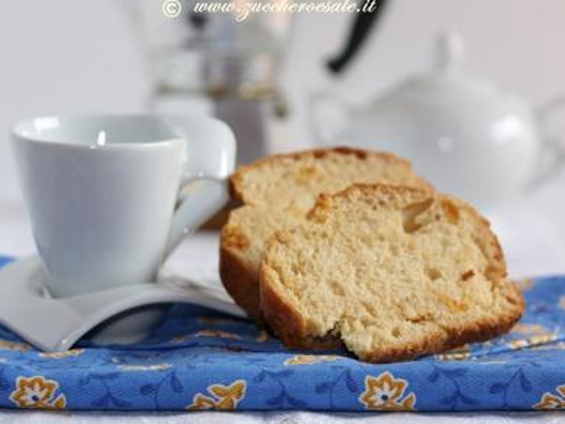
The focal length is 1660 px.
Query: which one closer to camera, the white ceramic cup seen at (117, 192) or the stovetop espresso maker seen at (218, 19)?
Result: the white ceramic cup
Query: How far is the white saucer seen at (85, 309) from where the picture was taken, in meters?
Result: 0.658 meters
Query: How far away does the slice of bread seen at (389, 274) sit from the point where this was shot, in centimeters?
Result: 66.7 centimeters
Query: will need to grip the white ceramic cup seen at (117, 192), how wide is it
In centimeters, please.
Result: 8.7 centimeters
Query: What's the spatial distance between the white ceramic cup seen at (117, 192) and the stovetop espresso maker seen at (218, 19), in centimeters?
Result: 39.1 centimeters
